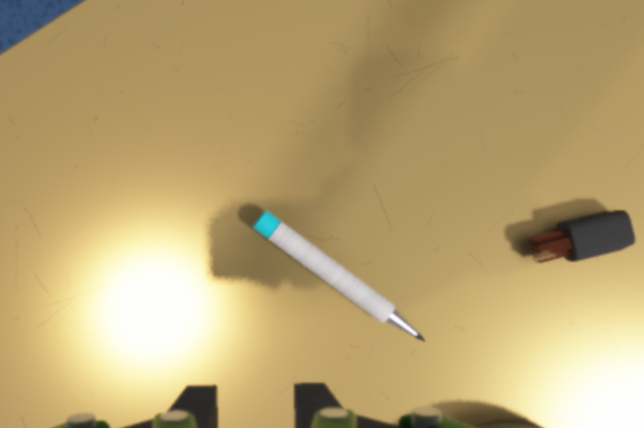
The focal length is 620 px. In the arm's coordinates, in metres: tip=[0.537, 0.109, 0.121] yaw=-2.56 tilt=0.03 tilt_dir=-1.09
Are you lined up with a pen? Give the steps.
Pen: at (332, 273)
Spot straight below the gripper: (257, 316)
Error right in the picture ≈ 0.034 m
Error up in the picture ≈ 0.019 m
Picture right, in the arm's axes = (cos(yaw), sin(yaw)) = (cos(-2.56), sin(-2.56)) = (-0.836, -0.549)
Picture up, in the arm's axes = (-sin(yaw), cos(yaw)) = (0.549, -0.836)
Move = error right × picture right + error up × picture up = 0.034 × (-0.836, -0.549) + 0.019 × (0.549, -0.836) = (-0.018, -0.035) m
Target = tip + move = (0.537, 0.109) + (-0.018, -0.035) = (0.519, 0.074) m
Distance to move = √((-0.018)² + (-0.035)²) = 0.039 m
Lined up (within 0.02 m)? 0.039 ≥ 0.02, so no
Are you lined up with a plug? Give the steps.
Plug: at (585, 237)
Spot straight below the gripper: (257, 316)
Error right in the picture ≈ 0.146 m
Error up in the picture ≈ 0.034 m
Picture right, in the arm's axes = (cos(yaw), sin(yaw)) = (cos(-2.56), sin(-2.56)) = (-0.836, -0.549)
Picture up, in the arm's axes = (-sin(yaw), cos(yaw)) = (0.549, -0.836)
Move = error right × picture right + error up × picture up = 0.146 × (-0.836, -0.549) + 0.034 × (0.549, -0.836) = (-0.103, -0.109) m
Target = tip + move = (0.537, 0.109) + (-0.103, -0.109) = (0.434, 0.000) m
Distance to move = √((-0.103)² + (-0.109)²) = 0.150 m
Lined up (within 0.02 m)? 0.150 ≥ 0.02, so no
